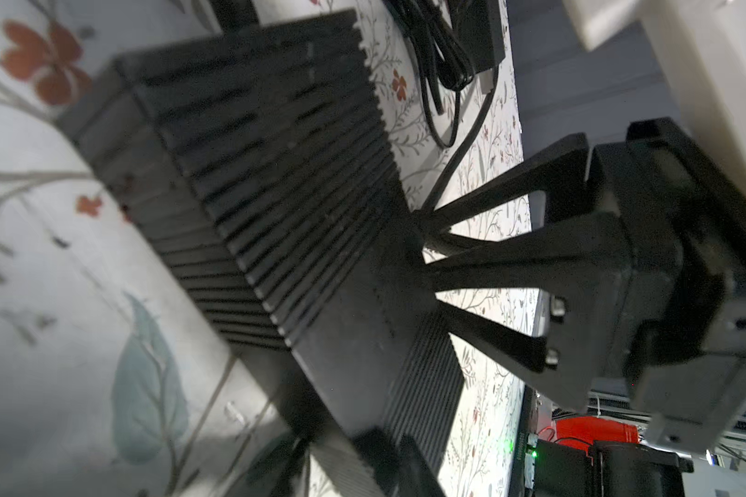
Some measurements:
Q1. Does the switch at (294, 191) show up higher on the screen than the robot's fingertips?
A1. yes

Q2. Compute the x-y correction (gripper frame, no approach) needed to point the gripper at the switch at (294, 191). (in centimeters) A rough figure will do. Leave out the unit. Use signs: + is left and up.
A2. (+1, +7)

